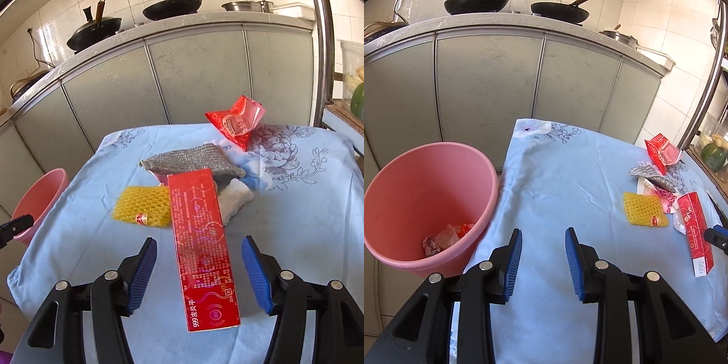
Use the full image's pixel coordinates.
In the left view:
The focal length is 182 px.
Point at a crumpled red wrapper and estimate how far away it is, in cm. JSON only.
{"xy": [236, 121], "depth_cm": 25.5}
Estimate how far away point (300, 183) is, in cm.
20.9
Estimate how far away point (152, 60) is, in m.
0.53
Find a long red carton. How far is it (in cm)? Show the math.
Position in the image: (202, 252)
Endpoints: (177, 254), (227, 246)
Apparent size = √((227 - 177)² + (254 - 246)²) = 51 px
Real size ≈ 3.8 cm
Depth = focal length × real size / apparent size = 182 × 3.8 / 51 = 13.6 cm
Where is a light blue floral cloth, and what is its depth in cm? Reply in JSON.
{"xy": [300, 223], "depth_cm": 17.3}
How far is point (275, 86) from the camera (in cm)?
66.4
